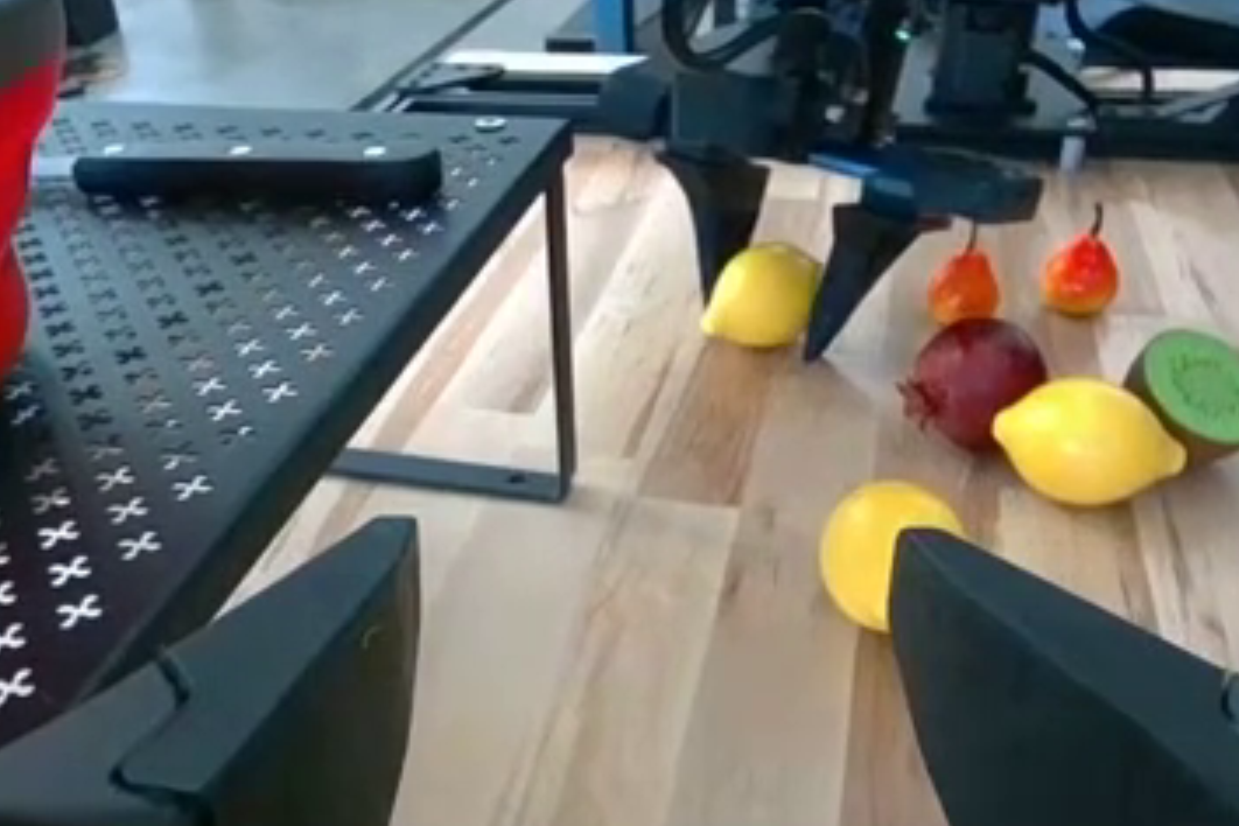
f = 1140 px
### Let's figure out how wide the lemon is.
0.043 m

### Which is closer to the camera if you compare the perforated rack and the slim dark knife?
the perforated rack

